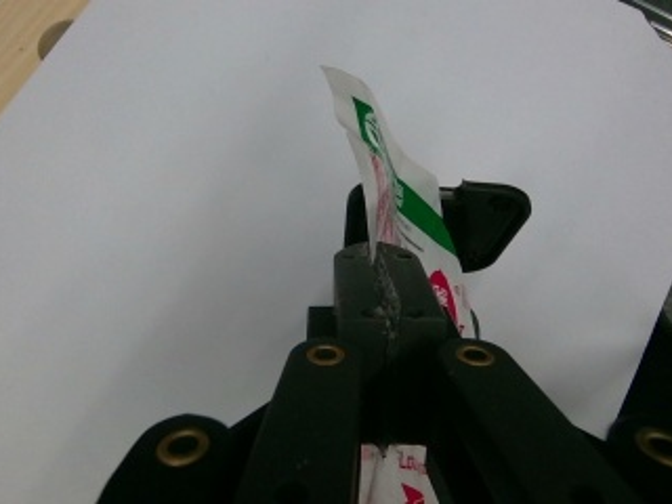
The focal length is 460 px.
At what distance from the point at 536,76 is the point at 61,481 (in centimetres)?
45.5

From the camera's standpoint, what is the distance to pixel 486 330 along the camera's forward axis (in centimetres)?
32.0

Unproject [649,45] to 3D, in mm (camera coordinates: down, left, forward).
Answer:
(-164, -249, 361)

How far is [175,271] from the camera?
0.333 m

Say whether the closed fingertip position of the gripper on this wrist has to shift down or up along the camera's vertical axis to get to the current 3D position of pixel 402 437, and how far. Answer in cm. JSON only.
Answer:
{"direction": "down", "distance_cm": 2.8}

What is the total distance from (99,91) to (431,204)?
321mm

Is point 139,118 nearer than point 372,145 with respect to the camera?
No

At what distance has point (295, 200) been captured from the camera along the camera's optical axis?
0.342 meters

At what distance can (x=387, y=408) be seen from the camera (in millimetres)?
86

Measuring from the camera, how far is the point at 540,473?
0.169 ft

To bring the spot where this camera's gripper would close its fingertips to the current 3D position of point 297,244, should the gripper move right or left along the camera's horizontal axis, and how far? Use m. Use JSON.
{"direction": "left", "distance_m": 0.037}

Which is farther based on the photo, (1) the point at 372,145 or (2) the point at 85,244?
(2) the point at 85,244

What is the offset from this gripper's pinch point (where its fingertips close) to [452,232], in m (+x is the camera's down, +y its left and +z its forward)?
(-0.016, -0.043, 0.087)

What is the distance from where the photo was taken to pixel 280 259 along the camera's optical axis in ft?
1.093

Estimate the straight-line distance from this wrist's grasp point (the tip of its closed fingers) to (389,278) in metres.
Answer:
0.014

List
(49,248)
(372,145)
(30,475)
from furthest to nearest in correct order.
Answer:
(49,248) > (30,475) > (372,145)

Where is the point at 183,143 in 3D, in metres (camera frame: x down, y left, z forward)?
(-0.084, 0.119, 0.353)

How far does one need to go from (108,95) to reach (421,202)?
31.3 cm

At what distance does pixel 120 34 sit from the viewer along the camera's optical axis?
1.227 feet

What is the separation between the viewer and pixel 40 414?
0.314 meters

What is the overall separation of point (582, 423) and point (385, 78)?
28.8 cm

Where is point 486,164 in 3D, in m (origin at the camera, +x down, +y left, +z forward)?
(-0.066, -0.113, 0.345)

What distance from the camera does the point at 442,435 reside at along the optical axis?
0.078 m

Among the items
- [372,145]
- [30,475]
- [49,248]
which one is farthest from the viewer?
[49,248]

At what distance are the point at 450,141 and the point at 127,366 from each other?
0.289 metres

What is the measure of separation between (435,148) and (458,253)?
0.511ft

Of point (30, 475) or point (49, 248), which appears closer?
point (30, 475)
